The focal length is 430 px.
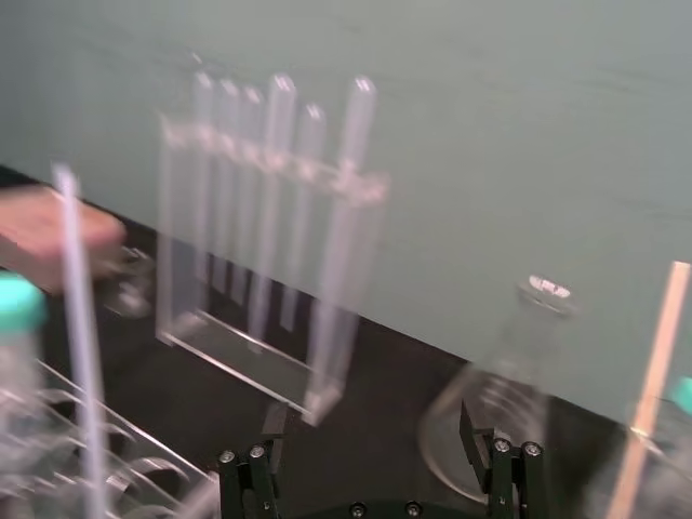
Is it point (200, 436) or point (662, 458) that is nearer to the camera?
point (662, 458)

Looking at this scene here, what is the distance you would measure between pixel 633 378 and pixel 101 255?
711 mm

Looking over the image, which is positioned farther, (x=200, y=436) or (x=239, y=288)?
(x=239, y=288)

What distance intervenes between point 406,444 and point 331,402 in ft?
0.22

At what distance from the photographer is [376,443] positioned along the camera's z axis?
1.046ft

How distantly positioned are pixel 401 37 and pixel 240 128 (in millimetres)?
418

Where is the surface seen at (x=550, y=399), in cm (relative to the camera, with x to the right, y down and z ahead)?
(19.1, 12.7, 40.4)

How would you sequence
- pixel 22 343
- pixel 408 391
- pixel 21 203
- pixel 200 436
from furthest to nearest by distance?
pixel 21 203, pixel 408 391, pixel 200 436, pixel 22 343

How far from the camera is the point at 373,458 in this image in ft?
1.00

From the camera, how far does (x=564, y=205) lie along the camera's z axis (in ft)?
1.91

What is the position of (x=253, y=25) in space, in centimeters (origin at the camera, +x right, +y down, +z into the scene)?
(-15.7, -39.2, 68.8)

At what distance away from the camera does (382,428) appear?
1.091ft

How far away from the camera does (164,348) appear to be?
0.37 meters

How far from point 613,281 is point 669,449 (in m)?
0.38

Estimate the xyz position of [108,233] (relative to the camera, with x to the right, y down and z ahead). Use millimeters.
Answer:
(-248, -34, 435)

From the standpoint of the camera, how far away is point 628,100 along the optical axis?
1.681 feet

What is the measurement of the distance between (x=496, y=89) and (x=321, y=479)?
1.717 ft

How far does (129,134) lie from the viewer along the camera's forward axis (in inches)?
34.86

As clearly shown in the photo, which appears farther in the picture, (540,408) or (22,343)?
(540,408)

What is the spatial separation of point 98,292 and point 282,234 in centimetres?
35.9

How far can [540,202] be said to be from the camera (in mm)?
593

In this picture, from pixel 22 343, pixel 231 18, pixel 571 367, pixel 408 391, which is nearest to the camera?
pixel 22 343

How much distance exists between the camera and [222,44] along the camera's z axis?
0.72 meters
